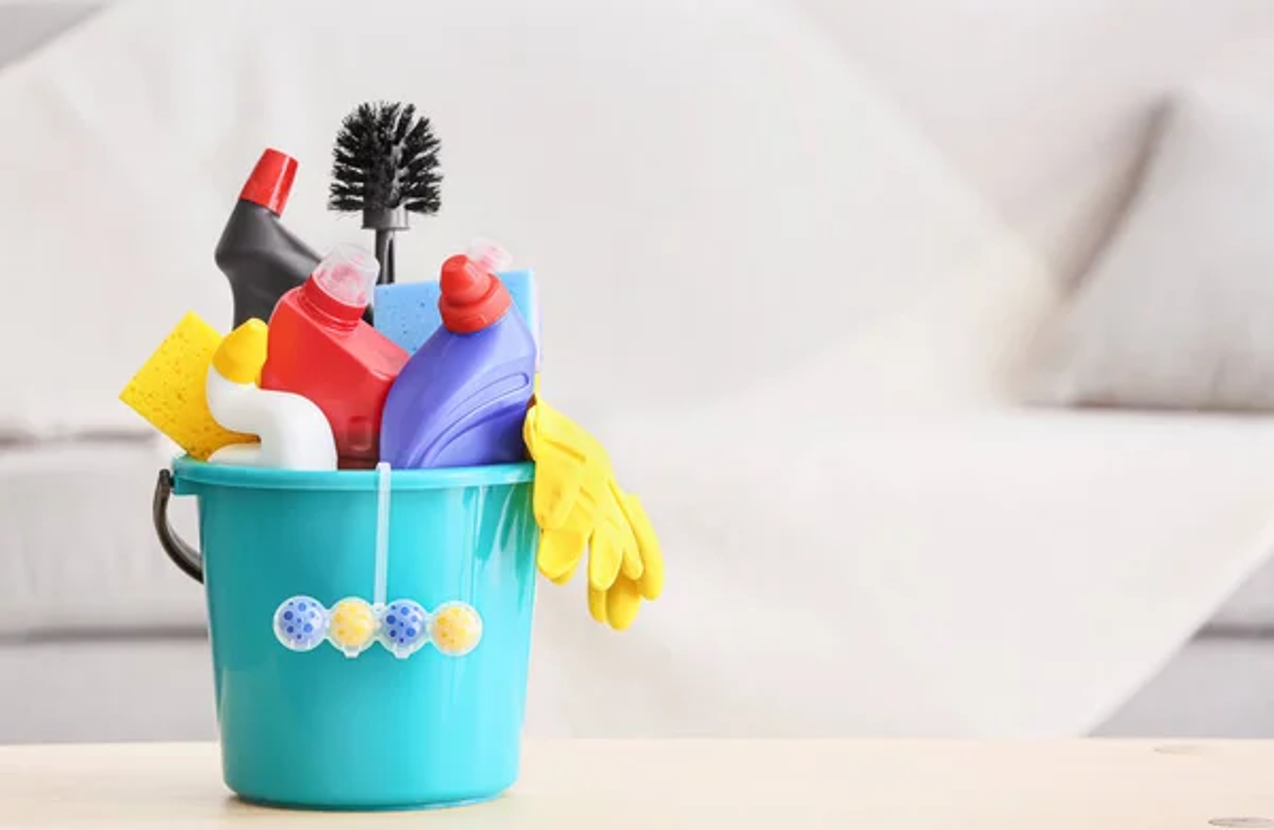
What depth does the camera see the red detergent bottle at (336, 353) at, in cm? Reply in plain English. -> From the viewpoint of this photo, the red detergent bottle at (336, 353) is 190.3 centimetres away.
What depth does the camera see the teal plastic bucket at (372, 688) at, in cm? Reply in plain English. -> From the viewpoint of this photo, the teal plastic bucket at (372, 688) is 189.0 centimetres away.
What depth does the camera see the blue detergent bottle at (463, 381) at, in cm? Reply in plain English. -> From the viewpoint of this photo, the blue detergent bottle at (463, 381) is 188.4 centimetres away.
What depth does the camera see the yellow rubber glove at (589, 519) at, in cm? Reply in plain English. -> From the viewpoint of this photo, the yellow rubber glove at (589, 519) is 189.9 centimetres away.
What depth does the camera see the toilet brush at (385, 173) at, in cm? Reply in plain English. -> From the viewpoint of this photo, the toilet brush at (385, 173) is 202.9 centimetres away.
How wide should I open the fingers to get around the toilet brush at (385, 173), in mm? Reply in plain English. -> The physical width of the toilet brush at (385, 173) comes out to 82 millimetres.
